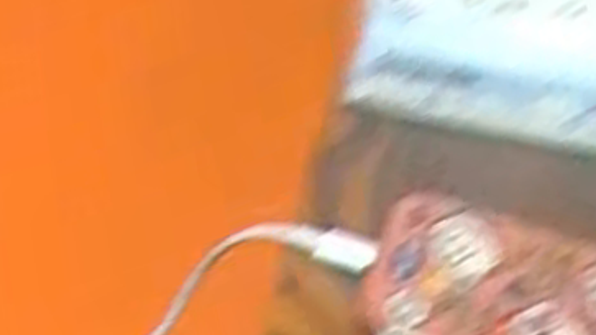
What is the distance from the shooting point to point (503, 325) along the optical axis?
0.358m

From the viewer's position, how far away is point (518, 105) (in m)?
0.436

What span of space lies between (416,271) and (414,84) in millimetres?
91

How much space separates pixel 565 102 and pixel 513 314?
0.105 meters

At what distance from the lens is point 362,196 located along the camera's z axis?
17.15 inches

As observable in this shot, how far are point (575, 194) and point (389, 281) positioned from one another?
0.392 feet

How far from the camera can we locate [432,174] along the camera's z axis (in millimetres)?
438

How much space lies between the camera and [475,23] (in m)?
0.438

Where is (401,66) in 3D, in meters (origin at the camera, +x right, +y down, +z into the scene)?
(0.038, -0.037, 0.430)

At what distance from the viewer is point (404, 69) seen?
43.1 cm

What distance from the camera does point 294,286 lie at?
0.365 m

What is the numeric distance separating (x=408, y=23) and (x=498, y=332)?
13.0 cm

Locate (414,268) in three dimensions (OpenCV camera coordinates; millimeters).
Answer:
(36, 32, 369)

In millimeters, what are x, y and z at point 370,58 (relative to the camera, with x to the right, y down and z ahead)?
(27, -41, 430)

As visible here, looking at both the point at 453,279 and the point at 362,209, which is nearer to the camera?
the point at 453,279

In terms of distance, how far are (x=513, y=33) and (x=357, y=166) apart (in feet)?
0.251

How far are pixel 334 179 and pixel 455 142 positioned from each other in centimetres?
5.1

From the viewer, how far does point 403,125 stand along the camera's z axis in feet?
1.442

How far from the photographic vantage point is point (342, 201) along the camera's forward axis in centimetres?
43.5

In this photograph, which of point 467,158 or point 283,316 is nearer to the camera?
point 283,316
